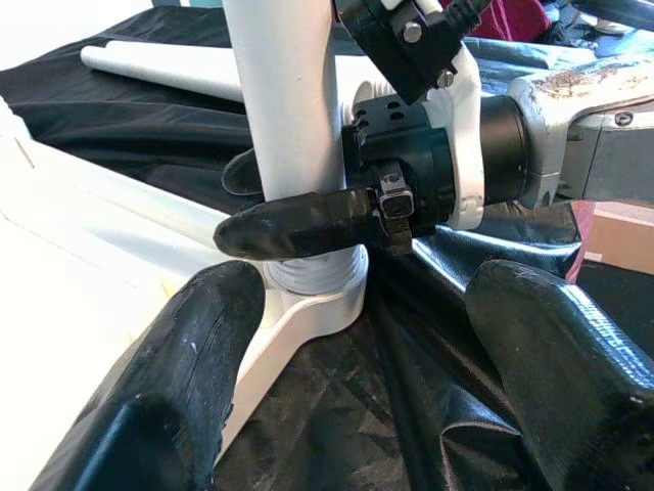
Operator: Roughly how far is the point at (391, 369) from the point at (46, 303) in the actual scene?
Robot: 7.6 inches.
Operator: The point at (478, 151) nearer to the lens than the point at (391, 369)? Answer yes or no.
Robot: Yes.
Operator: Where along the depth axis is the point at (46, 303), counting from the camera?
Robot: 8.9 inches.
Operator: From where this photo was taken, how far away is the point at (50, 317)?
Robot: 8.7 inches.
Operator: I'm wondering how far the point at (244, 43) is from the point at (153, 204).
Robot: 5.7 inches.
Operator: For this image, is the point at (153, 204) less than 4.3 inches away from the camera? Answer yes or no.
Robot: No.
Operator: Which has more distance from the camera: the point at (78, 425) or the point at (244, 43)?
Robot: The point at (244, 43).
